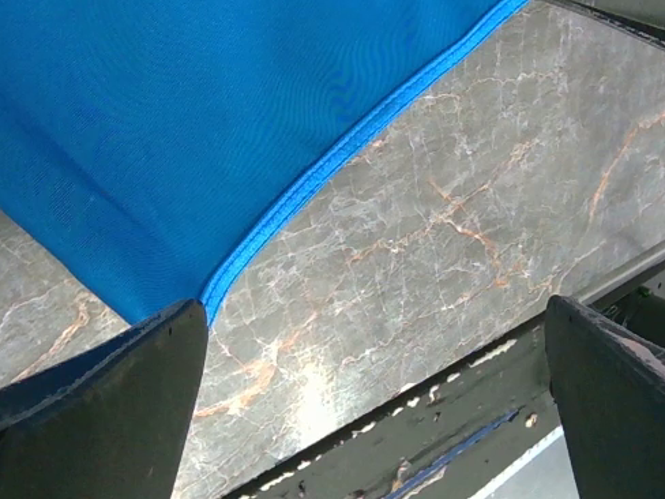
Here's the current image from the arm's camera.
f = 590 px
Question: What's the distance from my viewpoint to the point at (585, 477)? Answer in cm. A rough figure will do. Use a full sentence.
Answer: The range from the camera to the point at (585, 477) is 12 cm.

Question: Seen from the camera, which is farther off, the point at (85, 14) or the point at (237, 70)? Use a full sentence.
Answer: Measured from the camera, the farther of the point at (85, 14) and the point at (237, 70) is the point at (237, 70).

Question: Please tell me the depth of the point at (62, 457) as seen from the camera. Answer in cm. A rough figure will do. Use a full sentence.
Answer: In this image, the depth of the point at (62, 457) is roughly 9 cm.

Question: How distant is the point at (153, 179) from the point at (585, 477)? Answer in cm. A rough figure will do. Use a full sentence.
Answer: The point at (585, 477) and the point at (153, 179) sit about 15 cm from each other.

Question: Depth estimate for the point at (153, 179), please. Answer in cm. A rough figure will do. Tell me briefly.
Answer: The scene depth at the point at (153, 179) is 19 cm.

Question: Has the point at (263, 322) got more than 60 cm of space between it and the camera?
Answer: No

